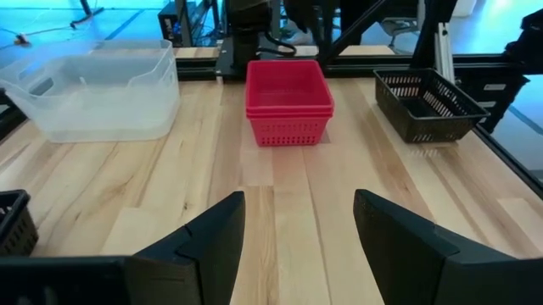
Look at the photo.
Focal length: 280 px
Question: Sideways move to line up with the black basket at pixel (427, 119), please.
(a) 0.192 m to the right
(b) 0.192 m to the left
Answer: a

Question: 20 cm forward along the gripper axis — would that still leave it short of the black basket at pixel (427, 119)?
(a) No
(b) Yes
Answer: b

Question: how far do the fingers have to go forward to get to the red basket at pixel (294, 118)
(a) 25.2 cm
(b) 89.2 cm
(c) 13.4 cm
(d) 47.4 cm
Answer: a

